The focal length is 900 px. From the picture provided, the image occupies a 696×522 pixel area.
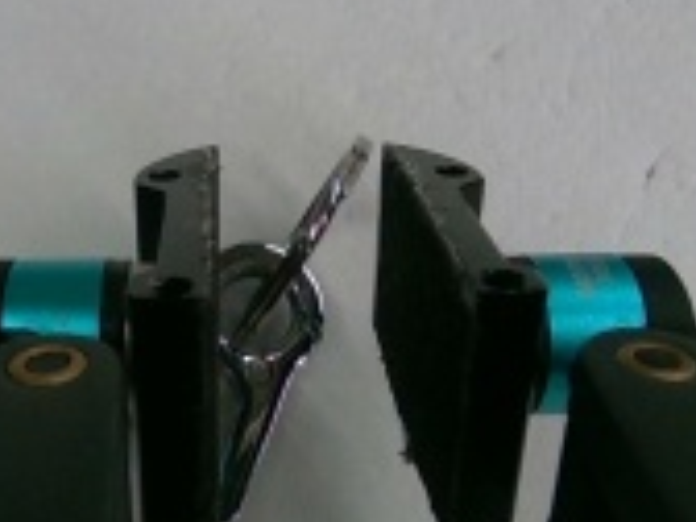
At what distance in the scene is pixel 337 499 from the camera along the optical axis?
114 millimetres

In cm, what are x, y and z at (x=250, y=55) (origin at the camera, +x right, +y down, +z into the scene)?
(-1.5, -3.1, 13.5)

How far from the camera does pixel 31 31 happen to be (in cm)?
12.9

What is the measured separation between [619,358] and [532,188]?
5.9 centimetres

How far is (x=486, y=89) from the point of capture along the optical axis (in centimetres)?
14.1

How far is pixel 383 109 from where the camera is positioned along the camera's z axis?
13.6cm

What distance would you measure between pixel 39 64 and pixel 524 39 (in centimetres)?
7.4

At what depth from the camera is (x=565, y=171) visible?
0.452 feet

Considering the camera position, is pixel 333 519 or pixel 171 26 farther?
pixel 171 26

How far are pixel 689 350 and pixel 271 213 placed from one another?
0.062 m

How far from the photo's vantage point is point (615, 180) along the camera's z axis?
139 mm

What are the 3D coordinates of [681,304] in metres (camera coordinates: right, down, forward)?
(0.031, 0.004, 0.091)

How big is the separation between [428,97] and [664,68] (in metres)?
0.039

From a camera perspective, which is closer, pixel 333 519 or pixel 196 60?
pixel 333 519

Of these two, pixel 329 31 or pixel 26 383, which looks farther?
pixel 329 31

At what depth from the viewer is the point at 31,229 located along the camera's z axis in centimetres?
11.9

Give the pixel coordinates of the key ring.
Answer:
(275, 329)

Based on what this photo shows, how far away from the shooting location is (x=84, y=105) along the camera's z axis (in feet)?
0.416
